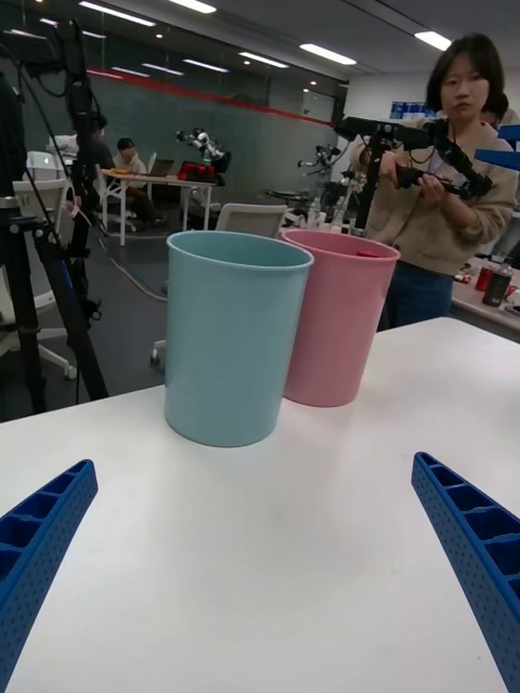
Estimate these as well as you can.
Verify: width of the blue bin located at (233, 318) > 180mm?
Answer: no
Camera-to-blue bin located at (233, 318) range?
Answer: 394mm
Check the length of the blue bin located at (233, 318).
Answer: 250mm
